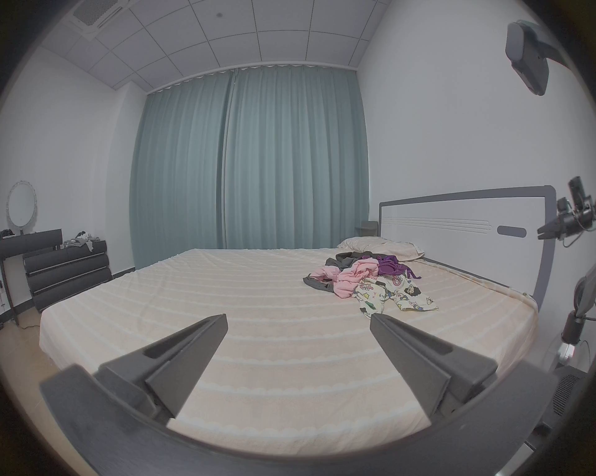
| range the spot at column 319, row 114 to the spot at column 397, row 209 (m) | 1.48 |
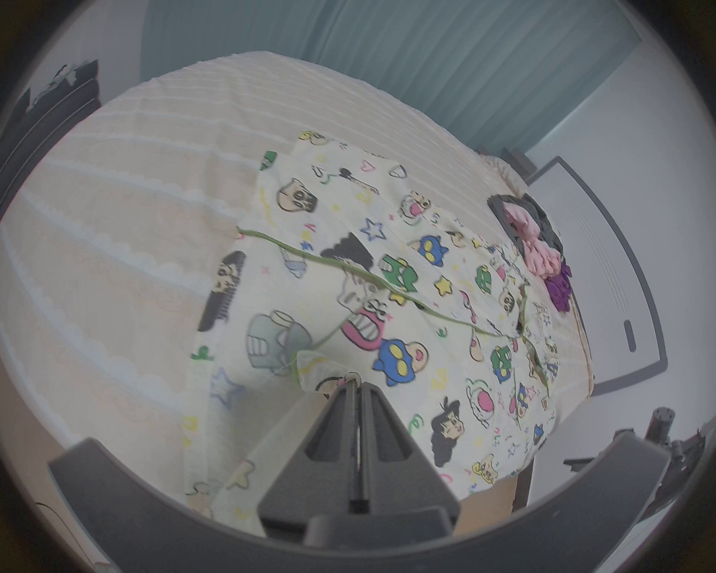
| range the spot at column 219, row 234 to the spot at column 218, row 346 (m) | 0.09 |
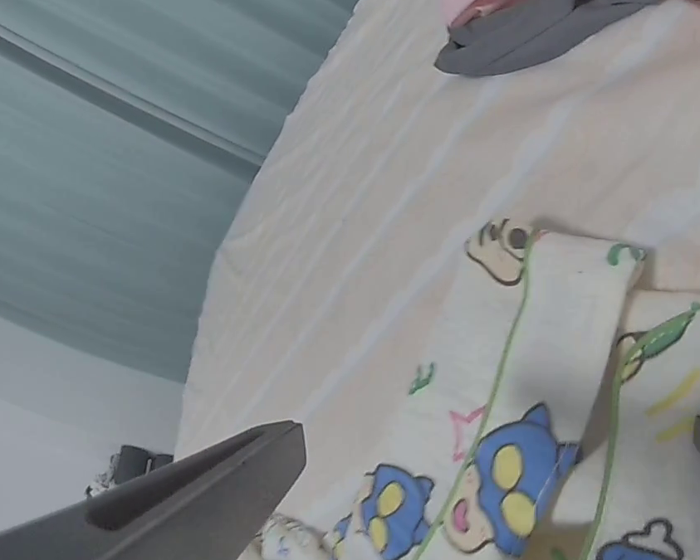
| range the spot at column 216, row 193 to the spot at column 299, row 41 (m) | 0.66 |
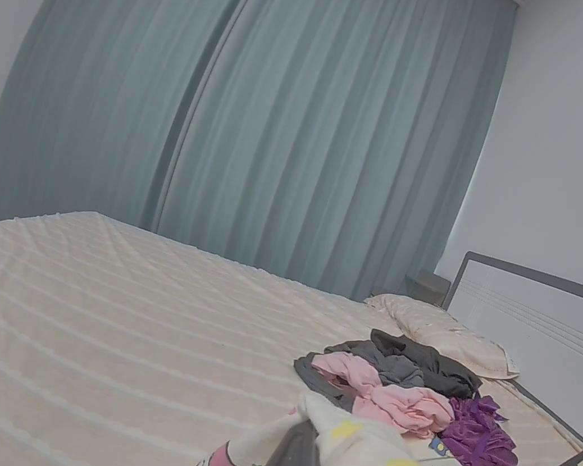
| range the spot at column 220, row 414 to the spot at column 211, row 265 (m) | 0.84 |
